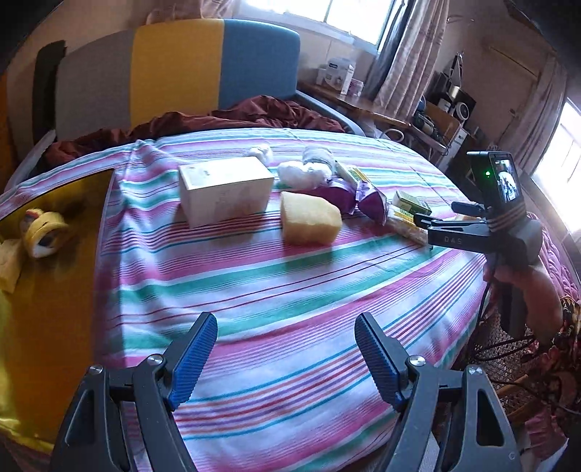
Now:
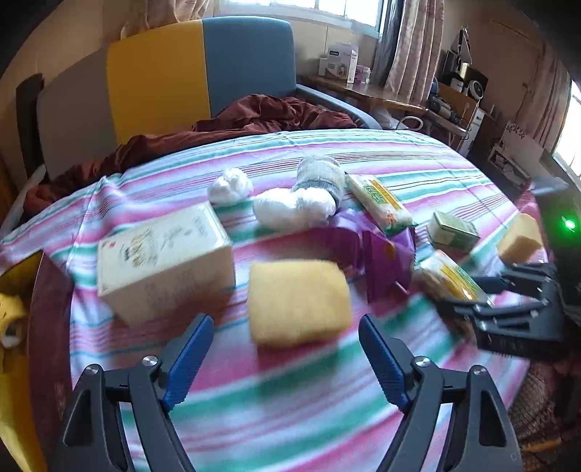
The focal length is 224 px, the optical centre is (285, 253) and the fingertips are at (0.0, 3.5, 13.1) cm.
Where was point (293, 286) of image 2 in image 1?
[310, 204]
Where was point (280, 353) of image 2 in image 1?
[297, 246]
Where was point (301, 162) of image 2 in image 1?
[305, 149]
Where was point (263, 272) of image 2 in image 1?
[291, 196]
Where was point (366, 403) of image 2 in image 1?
[353, 283]
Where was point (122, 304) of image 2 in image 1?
[198, 202]
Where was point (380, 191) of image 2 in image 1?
[359, 175]
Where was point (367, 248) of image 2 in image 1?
[354, 200]
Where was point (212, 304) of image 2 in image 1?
[250, 219]
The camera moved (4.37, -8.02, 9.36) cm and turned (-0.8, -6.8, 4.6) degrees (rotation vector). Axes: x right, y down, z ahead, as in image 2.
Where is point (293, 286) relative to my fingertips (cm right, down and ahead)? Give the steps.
In image 1: (310, 204)
Lens distortion: small
With the camera's turn undone = (310, 204) rotated by (0.8, 6.8, -4.6) degrees = (333, 197)
Disparity in y = 197 - 286 = -89 px
Pixels from centre = 197 - 253 = -56 px
Depth = (focal length * move down - pixels from centre * move ahead) / disparity = (224 * (-8.02) - (-56) * 9.36) / (-89) = (-1796.48 - (-524.16)) / (-89) = -1272.32 / (-89) = 14.3 cm
Right of the camera = (x - centre x) * depth / focal length = (293 - 285) * 14.3 / 224 = 0.5 cm
Down from the camera = (y - centre y) * depth / focal length = (286 - 253) * 14.3 / 224 = 2.1 cm
Offset = (right, down, depth) - fingertips = (0.5, 2.1, 14.3) - (0.0, 3.5, 13.1) = (0.5, -1.4, 1.2) cm
Between the fingers? no
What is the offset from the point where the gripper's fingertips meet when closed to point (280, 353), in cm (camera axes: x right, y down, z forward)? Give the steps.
In image 1: (297, 246)
Lens distortion: small
With the camera's turn undone = (297, 246) rotated by (0.8, 6.8, -4.6) degrees = (323, 241)
Disparity in y = 241 - 353 = -112 px
Pixels from centre = 241 - 253 = -12 px
Depth = (focal length * move down - pixels from centre * move ahead) / disparity = (224 * (-8.02) - (-12) * 9.36) / (-112) = (-1796.48 - (-112.32)) / (-112) = -1684.16 / (-112) = 15.0 cm
Right of the camera ~ -0.4 cm
Down from the camera ~ 7.2 cm
Offset = (right, down, depth) - fingertips = (-0.4, 7.2, 15.0) - (0.0, 3.5, 13.1) = (-0.4, 3.7, 1.9) cm
Between the fingers? no
